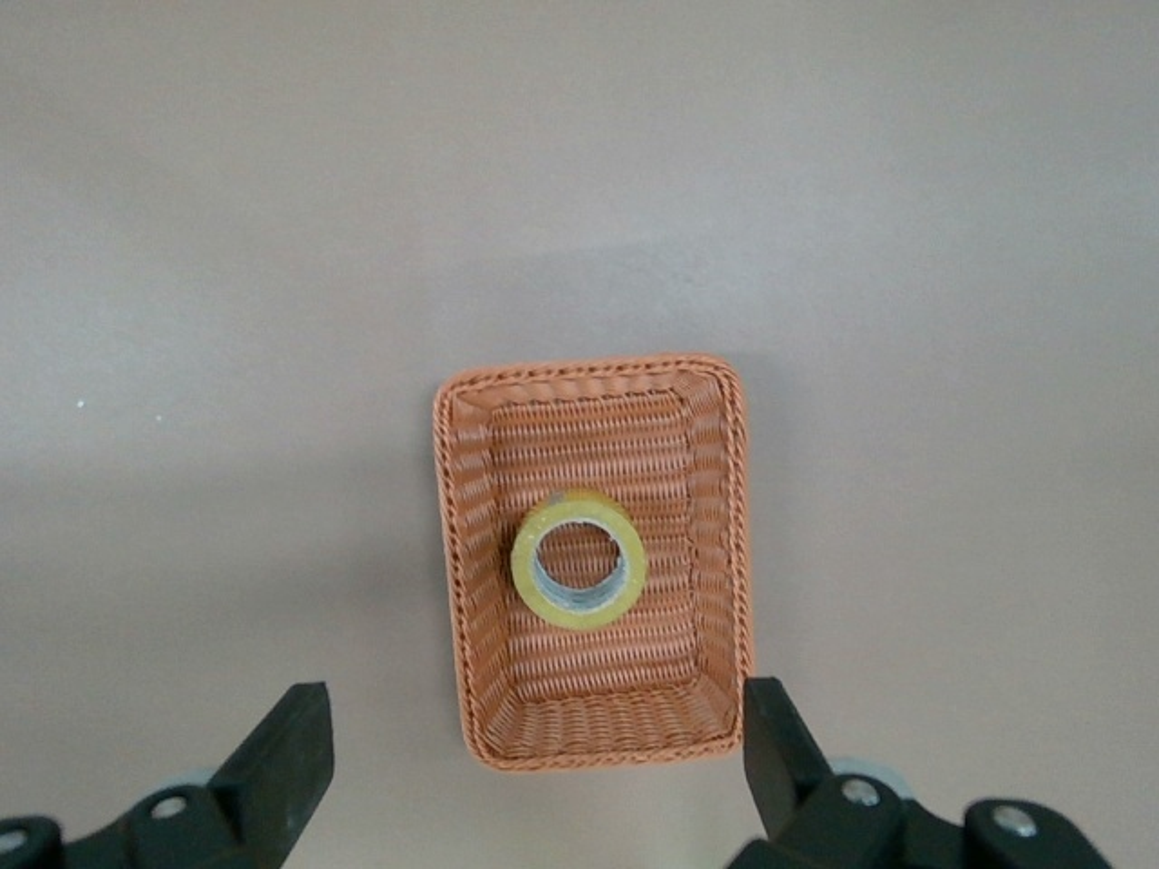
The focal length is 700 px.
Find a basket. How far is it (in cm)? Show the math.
Pixel: (645, 429)
Opposite edges: (584, 362), (614, 763)
Span in pixels = √((614 − 584)² + (763 − 362)²) = 402 px
Physical span ≈ 33.8 cm
Depth = focal length × physical span ÷ span in pixels = 700 × 33.8 ÷ 402 = 58.9 cm
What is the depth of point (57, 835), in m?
0.10
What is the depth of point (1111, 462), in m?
0.62
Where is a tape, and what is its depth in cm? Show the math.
Pixel: (569, 607)
Opposite edges: (530, 512), (627, 609)
Span in pixels = √((627 − 530)² + (609 − 512)²) = 137 px
Physical span ≈ 11.5 cm
Depth = focal length × physical span ÷ span in pixels = 700 × 11.5 ÷ 137 = 58.8 cm
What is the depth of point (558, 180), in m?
0.58
